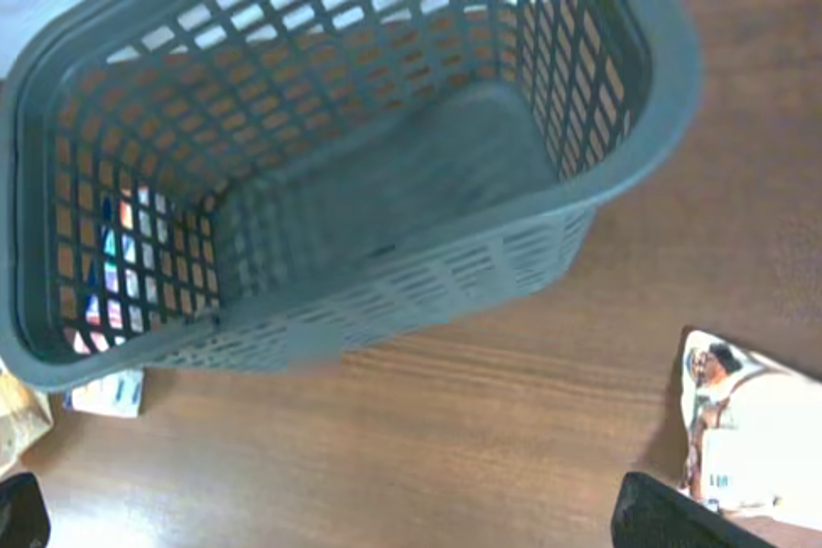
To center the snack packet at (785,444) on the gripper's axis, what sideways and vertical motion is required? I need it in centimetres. 32.3 centimetres right; 18.5 centimetres down
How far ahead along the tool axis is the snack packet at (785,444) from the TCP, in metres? 0.245 metres
